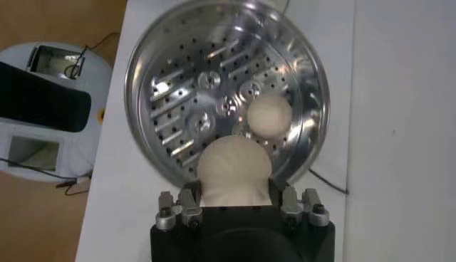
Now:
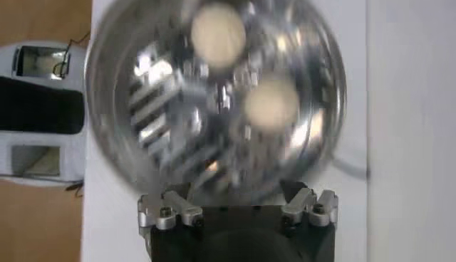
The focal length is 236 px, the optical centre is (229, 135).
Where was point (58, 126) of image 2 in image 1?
[62, 122]
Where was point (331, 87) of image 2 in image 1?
[318, 106]
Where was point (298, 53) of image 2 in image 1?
[293, 76]
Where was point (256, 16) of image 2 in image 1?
[262, 42]
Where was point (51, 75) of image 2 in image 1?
[62, 75]
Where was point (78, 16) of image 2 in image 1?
[94, 25]
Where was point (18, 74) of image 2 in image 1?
[32, 70]
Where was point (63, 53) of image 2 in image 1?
[77, 57]
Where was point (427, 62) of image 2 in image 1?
[401, 100]
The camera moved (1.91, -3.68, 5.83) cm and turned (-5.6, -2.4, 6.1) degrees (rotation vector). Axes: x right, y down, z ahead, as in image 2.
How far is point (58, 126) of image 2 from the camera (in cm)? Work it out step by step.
Same point in image 1: (62, 122)
Lens distortion: small
Without the rotation = (62, 122) rotated by (5.6, 2.4, -6.1) degrees = (74, 116)
Shift in x = 74 - 58 = 16 px
Pixels from centre = 74 - 229 = -155 px
Depth = (focal length * move right - pixels from centre * move ahead) / shift = (236 * 1.91 - (-155) * 5.83) / 16 = (450.76 - (-903.65)) / 16 = 1354.41 / 16 = 84.7 cm
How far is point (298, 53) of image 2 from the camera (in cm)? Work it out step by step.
Same point in image 1: (293, 76)
Lens distortion: small
Without the rotation = (293, 76) rotated by (5.6, 2.4, -6.1) degrees = (298, 43)
Shift in y = 43 - 53 = -10 px
Pixels from centre = 43 - 135 = -92 px
Depth = (focal length * move down - pixels from centre * move ahead) / shift = (236 * (-3.68) - (-92) * 5.83) / (-10) = (-868.48 - (-536.36)) / (-10) = -332.12 / (-10) = 33.2 cm
